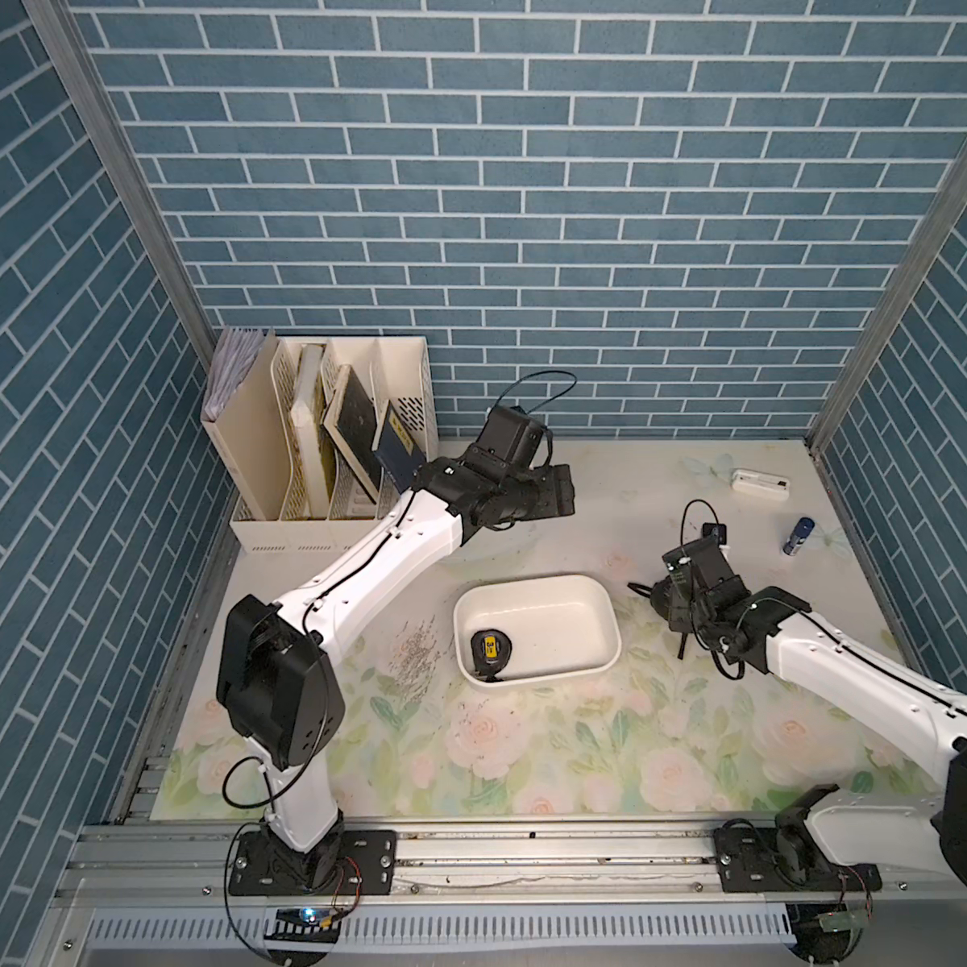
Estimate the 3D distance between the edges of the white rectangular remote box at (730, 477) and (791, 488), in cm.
11.8
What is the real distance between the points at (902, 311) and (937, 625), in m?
0.52
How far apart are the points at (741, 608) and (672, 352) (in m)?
0.62
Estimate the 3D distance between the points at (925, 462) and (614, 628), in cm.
57.1
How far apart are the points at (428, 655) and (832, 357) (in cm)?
91.3
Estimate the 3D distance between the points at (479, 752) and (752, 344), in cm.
84.6
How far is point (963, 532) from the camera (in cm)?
87.9
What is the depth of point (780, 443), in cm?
125.3
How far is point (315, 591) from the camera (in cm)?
49.2
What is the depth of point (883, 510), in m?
1.07
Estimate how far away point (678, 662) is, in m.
0.93
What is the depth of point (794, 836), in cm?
66.3
